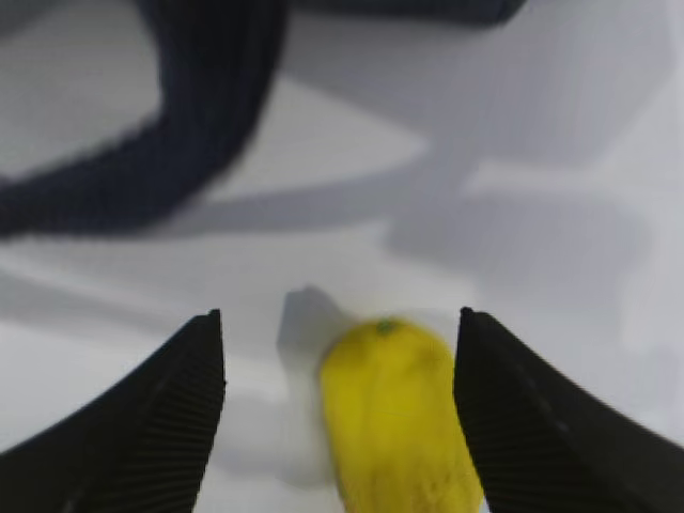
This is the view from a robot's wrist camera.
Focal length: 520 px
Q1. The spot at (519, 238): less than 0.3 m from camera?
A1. yes

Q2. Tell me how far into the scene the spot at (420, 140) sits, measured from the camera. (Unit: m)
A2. 0.200 m

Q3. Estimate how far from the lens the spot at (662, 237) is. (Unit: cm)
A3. 25.1 cm

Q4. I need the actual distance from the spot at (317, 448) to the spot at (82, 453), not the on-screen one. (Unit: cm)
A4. 12.7 cm

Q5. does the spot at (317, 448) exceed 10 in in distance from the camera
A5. no

